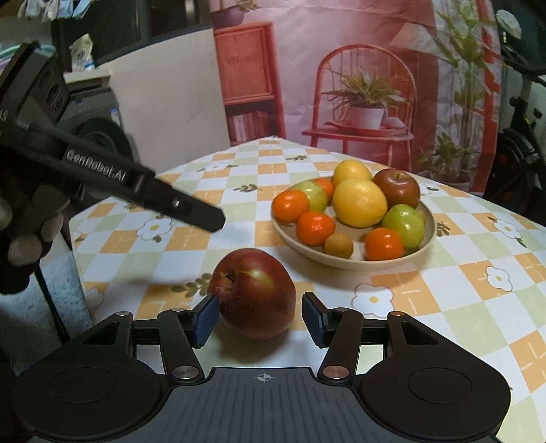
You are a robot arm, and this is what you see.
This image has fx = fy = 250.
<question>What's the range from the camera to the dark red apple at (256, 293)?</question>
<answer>Around 5.1 inches.</answer>
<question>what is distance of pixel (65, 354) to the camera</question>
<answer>Around 2.1 inches.</answer>
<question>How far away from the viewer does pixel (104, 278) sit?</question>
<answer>Around 10.3 inches.</answer>
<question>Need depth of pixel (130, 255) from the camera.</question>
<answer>Around 11.5 inches.</answer>
